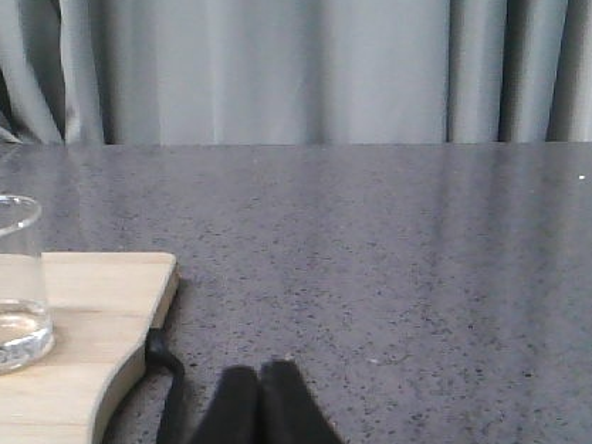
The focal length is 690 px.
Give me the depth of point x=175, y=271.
0.377 metres.

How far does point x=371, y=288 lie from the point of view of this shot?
0.390 metres.

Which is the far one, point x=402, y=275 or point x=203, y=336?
Point x=402, y=275.

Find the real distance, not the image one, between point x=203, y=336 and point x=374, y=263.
0.130 metres.

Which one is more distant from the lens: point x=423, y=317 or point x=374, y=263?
Point x=374, y=263.

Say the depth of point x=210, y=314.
0.361 metres.

